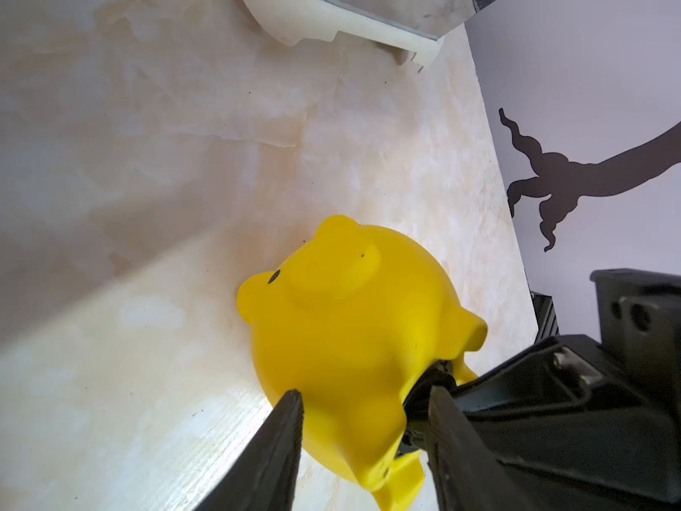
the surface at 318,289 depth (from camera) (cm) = 11.0
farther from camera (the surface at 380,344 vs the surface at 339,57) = surface at 339,57
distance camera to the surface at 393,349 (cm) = 10.4
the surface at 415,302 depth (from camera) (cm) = 11.1
